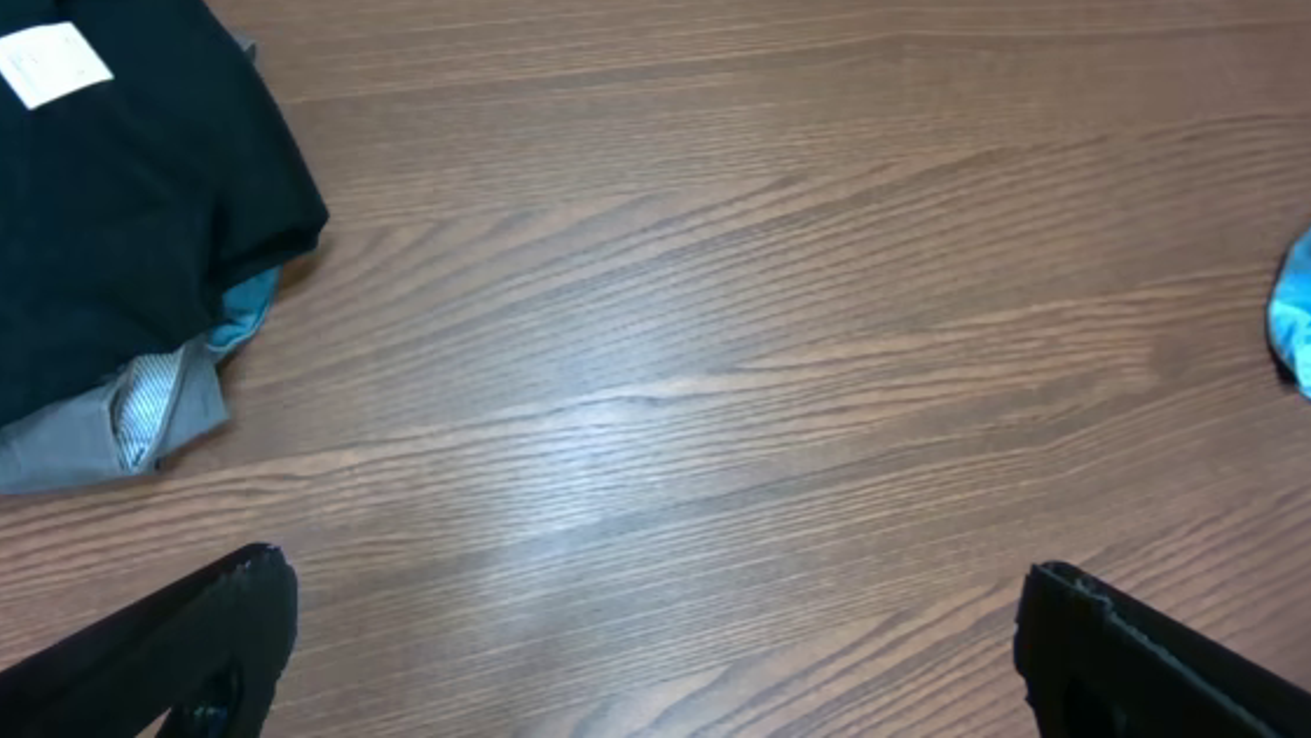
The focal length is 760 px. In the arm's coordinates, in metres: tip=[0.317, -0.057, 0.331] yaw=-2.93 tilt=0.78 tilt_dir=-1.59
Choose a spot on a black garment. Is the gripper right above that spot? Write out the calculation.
Black garment: at (104, 202)
Where the gripper would land: (521, 561)
Gap right in the picture ≈ -0.178 m
Gap up in the picture ≈ 0.135 m
Picture right, in the arm's axes = (cos(yaw), sin(yaw)) = (cos(-2.93), sin(-2.93)) = (-0.978, -0.210)
Picture up, in the arm's axes = (-sin(yaw), cos(yaw)) = (0.210, -0.978)
Move = gap right × picture right + gap up × picture up = -0.178 × (-0.978, -0.210) + 0.135 × (0.210, -0.978) = (0.202, -0.095) m
Target = tip + move = (0.317, -0.057) + (0.202, -0.095) = (0.519, -0.152) m
Distance to move = √(0.202² + (-0.095)²) = 0.223 m
Lined up (within 0.02 m)? 0.223 ≥ 0.02, so no
